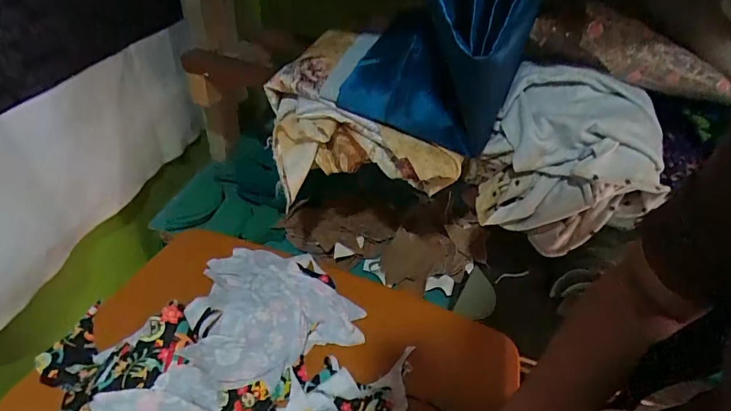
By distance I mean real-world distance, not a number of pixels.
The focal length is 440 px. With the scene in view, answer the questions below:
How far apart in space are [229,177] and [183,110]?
17.7 centimetres

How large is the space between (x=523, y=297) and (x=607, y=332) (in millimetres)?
439

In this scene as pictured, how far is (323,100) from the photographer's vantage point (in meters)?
0.508

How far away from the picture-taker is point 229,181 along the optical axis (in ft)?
2.654

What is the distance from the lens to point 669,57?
464 millimetres

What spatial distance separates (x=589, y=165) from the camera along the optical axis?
1.471ft

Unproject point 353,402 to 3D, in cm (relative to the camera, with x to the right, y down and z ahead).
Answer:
(-1.2, 20.2, 44.8)

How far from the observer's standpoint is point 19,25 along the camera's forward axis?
0.494 metres

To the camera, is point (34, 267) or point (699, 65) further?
point (34, 267)

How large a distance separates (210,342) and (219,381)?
4.3cm

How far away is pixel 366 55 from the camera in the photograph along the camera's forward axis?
556 mm

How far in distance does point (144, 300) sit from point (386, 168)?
37.4 centimetres

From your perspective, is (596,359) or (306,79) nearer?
(596,359)

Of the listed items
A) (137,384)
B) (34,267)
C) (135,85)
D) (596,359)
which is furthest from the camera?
(135,85)

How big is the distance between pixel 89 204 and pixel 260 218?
251 mm

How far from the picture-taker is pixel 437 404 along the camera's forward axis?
0.458m

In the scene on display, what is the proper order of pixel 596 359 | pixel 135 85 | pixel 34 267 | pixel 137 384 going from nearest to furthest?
pixel 596 359 < pixel 137 384 < pixel 34 267 < pixel 135 85

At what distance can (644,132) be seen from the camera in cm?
44.5

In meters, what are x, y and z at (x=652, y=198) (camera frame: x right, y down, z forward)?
(0.310, -0.007, 0.473)

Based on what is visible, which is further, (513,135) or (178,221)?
(178,221)

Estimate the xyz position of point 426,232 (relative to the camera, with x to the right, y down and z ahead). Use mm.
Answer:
(102, 45, 727)

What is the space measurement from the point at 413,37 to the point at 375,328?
1.216ft

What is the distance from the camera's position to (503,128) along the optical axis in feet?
1.611
